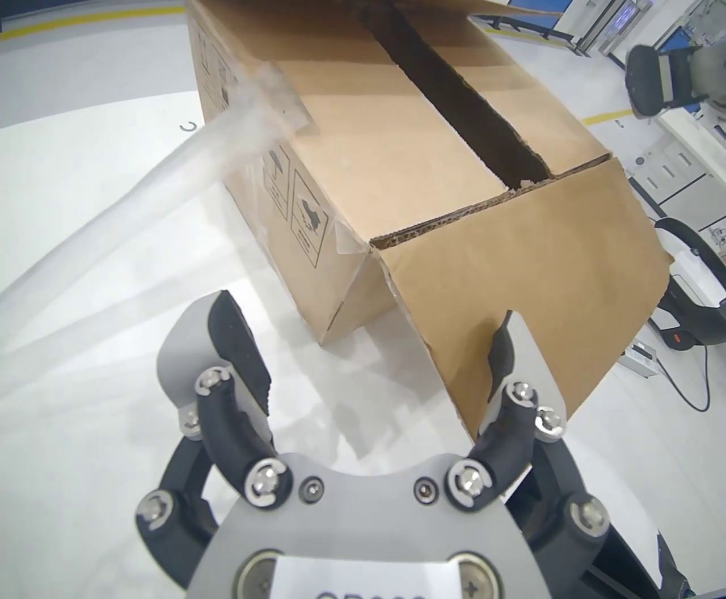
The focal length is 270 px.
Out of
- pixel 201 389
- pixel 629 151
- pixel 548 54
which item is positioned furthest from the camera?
pixel 548 54

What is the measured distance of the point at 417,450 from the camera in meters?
0.24

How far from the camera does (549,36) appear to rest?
3.37 metres

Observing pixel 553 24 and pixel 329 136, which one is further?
pixel 553 24

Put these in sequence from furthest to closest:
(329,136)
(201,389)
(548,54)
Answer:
1. (548,54)
2. (329,136)
3. (201,389)

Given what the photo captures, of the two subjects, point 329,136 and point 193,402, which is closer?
point 193,402

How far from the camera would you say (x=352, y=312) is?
0.20 m

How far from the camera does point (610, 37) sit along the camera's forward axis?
142.94 inches

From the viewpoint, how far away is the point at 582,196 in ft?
0.61

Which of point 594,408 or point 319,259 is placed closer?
point 319,259

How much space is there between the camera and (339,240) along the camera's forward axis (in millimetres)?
129

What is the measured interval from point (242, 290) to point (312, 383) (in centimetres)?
11.0

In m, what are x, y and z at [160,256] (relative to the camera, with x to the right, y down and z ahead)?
(-0.195, -0.041, 0.246)

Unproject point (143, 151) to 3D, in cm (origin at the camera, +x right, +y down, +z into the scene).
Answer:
(-25.0, -16.5, 28.3)

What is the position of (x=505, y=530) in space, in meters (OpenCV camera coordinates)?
(0.027, 0.046, 0.051)

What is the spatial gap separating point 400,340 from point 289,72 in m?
0.23

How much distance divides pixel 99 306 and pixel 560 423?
31.7cm

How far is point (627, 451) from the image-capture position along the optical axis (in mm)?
1102

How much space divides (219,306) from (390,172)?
0.10 m

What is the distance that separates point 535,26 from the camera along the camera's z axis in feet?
10.50

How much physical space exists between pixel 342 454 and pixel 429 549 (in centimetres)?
19.9

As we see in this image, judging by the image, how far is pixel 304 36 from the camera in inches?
6.30

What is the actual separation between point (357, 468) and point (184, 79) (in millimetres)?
1776
